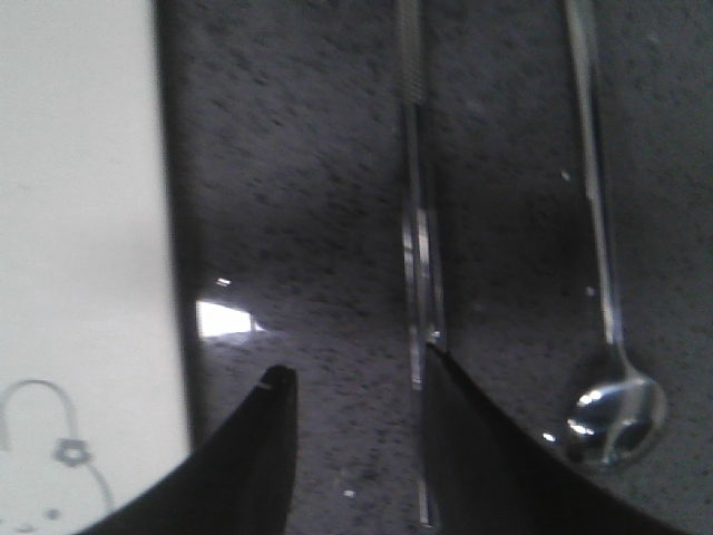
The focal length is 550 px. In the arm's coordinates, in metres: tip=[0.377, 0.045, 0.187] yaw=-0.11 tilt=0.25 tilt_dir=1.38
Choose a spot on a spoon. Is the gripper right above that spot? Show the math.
Spoon: at (615, 420)
Where the gripper would land: (360, 325)
Gap right in the picture: about 0.091 m
Gap up in the picture: about -0.039 m
Picture right, in the arm's axes = (cos(yaw), sin(yaw)) = (cos(-0.11), sin(-0.11)) = (0.994, -0.110)
Picture up, in the arm's axes = (-sin(yaw), cos(yaw)) = (0.110, 0.994)
Move = gap right * picture right + gap up * picture up = 0.091 * (0.994, -0.110) + (-0.039) * (0.110, 0.994) = (0.086, -0.049) m
New position = tip + move = (0.377, 0.045) + (0.086, -0.049) = (0.463, -0.004) m
Length of the move = sqrt(0.086^2 + (-0.049)^2) = 0.099 m
Lined up (within 0.02 m)? 0.099 >= 0.02, so no
